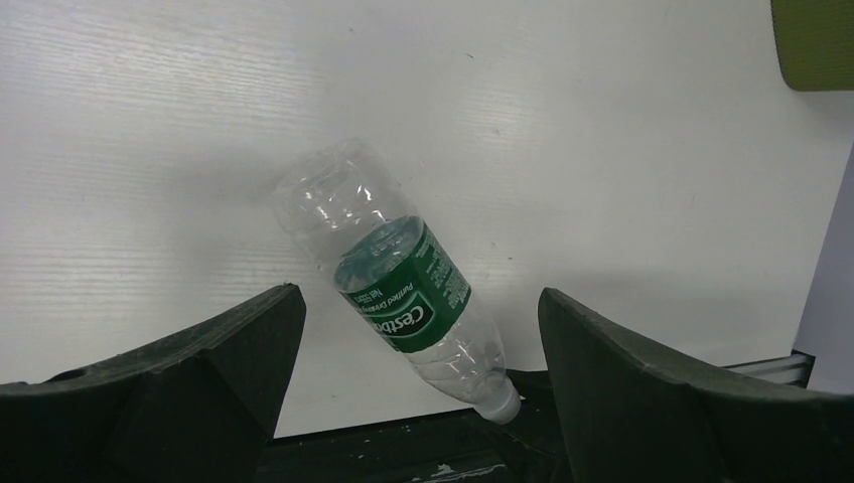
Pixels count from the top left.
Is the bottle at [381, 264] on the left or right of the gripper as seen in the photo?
left
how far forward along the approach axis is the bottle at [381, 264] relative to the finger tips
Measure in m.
0.059 m
